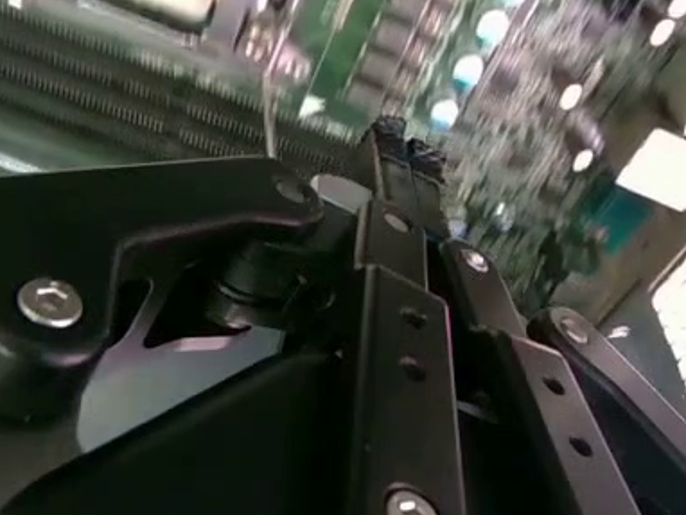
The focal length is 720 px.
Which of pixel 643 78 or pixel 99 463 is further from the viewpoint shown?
pixel 643 78

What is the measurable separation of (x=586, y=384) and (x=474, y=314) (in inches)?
0.80

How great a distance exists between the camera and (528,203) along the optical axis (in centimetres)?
23.2

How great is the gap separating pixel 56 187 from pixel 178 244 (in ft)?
0.054

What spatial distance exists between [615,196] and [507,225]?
0.116 ft

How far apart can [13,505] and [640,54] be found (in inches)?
7.62

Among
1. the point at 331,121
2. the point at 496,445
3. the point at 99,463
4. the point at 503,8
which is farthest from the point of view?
the point at 331,121

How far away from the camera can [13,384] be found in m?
0.068

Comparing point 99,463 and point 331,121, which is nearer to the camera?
point 99,463

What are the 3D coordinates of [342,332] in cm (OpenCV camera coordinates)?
(0.0, 1.0, 9.3)

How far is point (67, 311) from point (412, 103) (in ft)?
0.516

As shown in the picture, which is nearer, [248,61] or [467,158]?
[248,61]

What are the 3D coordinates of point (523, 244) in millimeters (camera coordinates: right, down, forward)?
(61, -4, 243)

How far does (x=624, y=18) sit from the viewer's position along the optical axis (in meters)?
0.182

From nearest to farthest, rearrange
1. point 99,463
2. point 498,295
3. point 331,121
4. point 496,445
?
point 99,463 → point 496,445 → point 498,295 → point 331,121

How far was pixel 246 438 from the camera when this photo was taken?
7.3cm

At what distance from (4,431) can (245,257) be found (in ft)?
0.142

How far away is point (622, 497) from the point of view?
79 millimetres

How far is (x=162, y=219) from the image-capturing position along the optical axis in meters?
0.091

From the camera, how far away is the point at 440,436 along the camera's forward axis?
0.075 m

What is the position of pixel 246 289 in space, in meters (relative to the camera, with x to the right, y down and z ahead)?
(-0.014, 0.005, 0.107)

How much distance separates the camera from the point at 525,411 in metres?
0.087

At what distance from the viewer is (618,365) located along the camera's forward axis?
11.3cm
